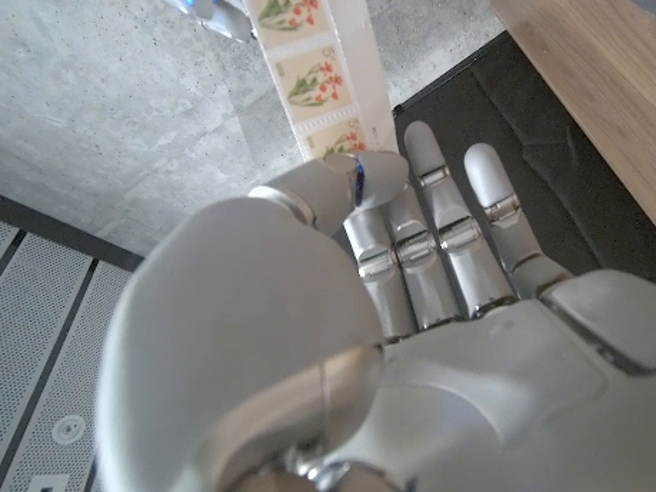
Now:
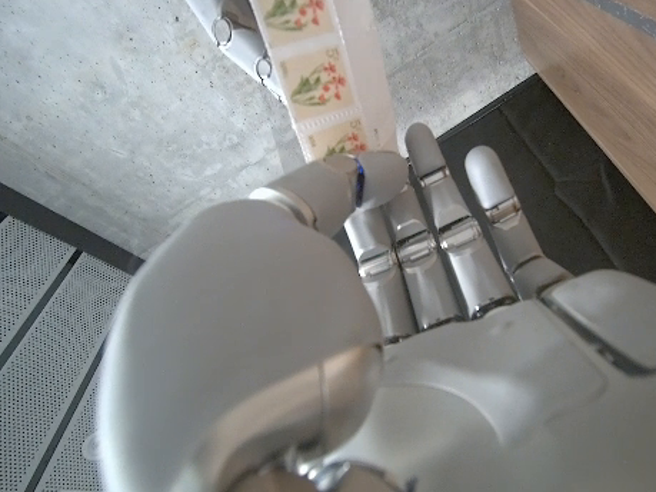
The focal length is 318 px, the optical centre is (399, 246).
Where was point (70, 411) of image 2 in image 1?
[34, 398]
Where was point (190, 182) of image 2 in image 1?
[143, 152]
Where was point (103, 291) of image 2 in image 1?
[57, 273]
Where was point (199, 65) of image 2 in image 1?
[138, 18]
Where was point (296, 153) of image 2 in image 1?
[258, 120]
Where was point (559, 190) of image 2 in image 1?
[526, 154]
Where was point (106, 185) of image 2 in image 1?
[45, 158]
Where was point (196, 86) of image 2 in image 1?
[137, 44]
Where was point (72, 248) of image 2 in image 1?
[14, 228]
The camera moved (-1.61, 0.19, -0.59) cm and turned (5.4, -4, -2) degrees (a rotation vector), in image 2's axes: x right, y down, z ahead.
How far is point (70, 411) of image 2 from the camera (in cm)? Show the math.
Same point in image 1: (34, 398)
Lens distortion: small, but non-square pixels can throw off triangulation
Estimated depth ≈ 95.9 cm
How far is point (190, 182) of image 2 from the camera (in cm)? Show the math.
Same point in image 1: (143, 152)
Lens distortion: small, but non-square pixels can throw off triangulation
Estimated depth ≈ 107.7 cm
